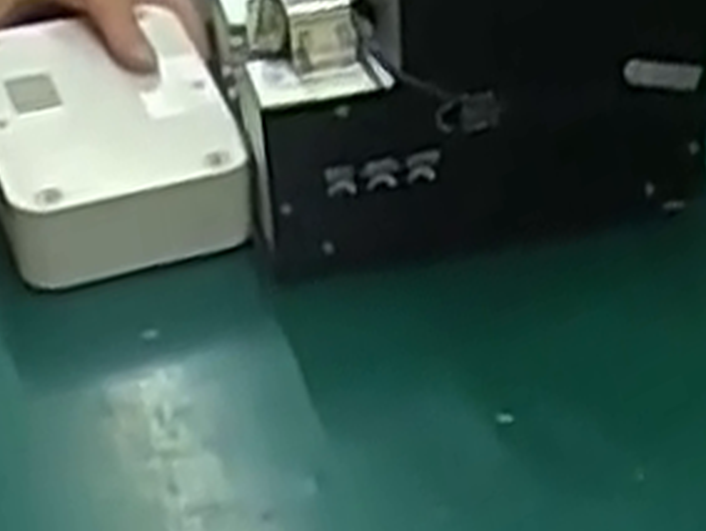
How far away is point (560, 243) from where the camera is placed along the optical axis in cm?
69.3

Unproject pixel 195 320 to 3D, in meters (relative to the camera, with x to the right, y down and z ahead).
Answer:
(-0.062, 0.022, 0.690)

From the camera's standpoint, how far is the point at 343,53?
67.1 cm

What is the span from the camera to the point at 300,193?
67.2cm

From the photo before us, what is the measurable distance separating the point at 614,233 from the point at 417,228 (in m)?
0.08

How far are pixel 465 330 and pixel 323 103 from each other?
10.0cm

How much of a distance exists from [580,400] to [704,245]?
97 millimetres

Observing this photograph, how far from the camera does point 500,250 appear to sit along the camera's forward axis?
69.5 centimetres

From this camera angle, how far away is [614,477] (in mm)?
590

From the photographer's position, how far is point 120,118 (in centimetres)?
70.3

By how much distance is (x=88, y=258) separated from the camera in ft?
2.27

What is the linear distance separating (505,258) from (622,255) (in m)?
0.05

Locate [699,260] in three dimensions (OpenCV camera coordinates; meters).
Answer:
(0.132, -0.002, 0.661)

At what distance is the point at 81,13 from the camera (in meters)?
0.76

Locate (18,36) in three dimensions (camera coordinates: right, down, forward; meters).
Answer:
(-0.141, -0.097, 0.749)

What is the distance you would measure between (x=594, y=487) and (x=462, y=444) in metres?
0.05

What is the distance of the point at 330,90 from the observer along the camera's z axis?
2.146ft

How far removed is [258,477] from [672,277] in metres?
0.18

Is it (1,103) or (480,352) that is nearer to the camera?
(480,352)
